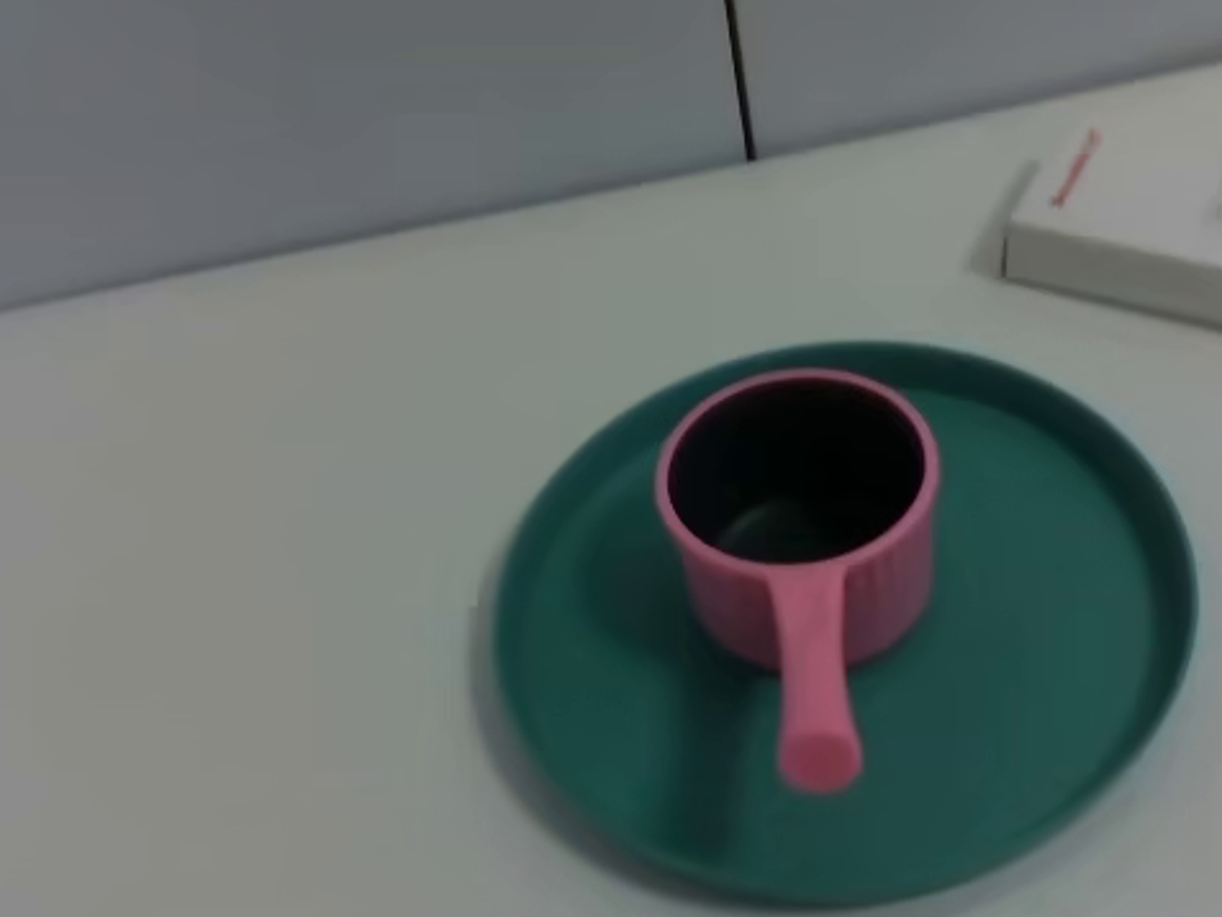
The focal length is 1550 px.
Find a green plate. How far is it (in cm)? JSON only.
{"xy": [1038, 674], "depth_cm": 49.4}
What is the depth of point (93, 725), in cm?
51.6
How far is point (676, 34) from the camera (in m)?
0.639
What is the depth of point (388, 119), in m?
0.638
